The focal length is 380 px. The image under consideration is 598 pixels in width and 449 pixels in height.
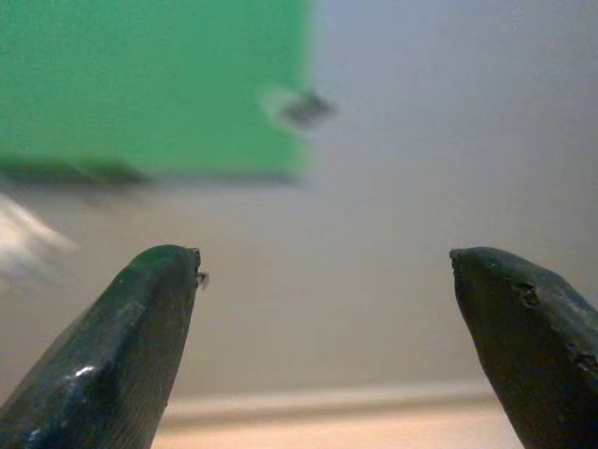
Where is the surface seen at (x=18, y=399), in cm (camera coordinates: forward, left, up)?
(5.2, 3.9, -2.5)

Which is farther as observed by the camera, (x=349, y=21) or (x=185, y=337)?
(x=349, y=21)

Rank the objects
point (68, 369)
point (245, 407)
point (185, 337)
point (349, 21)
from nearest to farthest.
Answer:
point (68, 369)
point (185, 337)
point (349, 21)
point (245, 407)

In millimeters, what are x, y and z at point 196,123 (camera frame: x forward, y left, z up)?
(408, 111, 104)

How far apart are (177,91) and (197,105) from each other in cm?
2.4

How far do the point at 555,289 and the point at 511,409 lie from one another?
0.027 m

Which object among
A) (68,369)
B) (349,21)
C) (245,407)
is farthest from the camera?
(245,407)

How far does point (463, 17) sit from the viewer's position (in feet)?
1.232

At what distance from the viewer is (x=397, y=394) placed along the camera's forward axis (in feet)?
2.735

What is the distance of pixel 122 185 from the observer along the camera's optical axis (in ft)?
1.468

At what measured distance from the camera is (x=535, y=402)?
69 mm

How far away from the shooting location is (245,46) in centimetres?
36.7

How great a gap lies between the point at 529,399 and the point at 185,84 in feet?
1.280

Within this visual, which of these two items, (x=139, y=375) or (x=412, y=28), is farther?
(x=412, y=28)

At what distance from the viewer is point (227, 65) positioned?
37.6 centimetres

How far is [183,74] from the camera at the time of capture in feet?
1.238

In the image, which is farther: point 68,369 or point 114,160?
point 114,160

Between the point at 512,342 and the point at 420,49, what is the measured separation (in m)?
0.382

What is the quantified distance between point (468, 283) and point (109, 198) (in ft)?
1.497

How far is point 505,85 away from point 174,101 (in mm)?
364

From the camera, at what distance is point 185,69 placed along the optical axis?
37.5cm

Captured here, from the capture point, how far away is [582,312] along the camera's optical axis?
0.063m

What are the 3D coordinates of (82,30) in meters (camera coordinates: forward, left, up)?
(0.348, 0.200, 0.175)
